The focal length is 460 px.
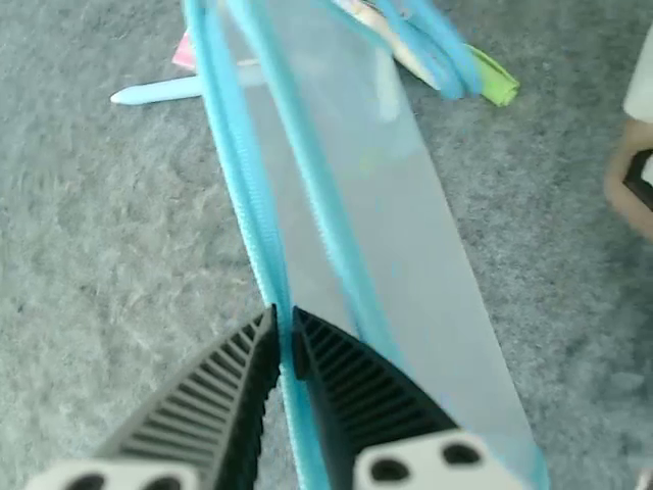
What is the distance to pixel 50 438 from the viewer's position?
10.08 inches

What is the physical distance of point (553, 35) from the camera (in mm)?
200

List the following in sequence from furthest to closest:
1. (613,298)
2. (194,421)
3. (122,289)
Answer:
(122,289), (613,298), (194,421)

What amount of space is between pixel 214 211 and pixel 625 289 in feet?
0.621

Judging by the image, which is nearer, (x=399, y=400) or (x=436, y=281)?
(x=399, y=400)

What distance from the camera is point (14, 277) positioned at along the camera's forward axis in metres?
0.274

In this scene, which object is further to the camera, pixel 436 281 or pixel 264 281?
pixel 436 281

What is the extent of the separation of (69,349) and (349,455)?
0.233 metres

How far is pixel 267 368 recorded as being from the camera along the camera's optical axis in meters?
0.114

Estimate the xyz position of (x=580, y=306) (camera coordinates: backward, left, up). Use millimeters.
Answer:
(-189, -105, -21)

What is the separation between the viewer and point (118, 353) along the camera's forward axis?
0.249 metres

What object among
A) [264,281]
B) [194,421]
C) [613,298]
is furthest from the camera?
[613,298]

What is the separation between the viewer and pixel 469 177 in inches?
8.08

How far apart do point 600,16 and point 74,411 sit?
0.321 metres

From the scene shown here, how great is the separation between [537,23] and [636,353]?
5.68 inches

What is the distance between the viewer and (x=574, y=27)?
19.8 cm

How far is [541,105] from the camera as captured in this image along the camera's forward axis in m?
0.200

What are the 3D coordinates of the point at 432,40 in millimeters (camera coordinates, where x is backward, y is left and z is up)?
(-214, -50, 99)

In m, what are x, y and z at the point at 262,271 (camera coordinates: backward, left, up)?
(-0.132, 0.017, -0.005)

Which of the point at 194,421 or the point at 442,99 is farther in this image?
the point at 442,99

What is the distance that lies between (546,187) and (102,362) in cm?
23.8

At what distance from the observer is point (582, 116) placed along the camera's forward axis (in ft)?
0.640

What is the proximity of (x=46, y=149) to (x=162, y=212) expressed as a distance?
0.092 m
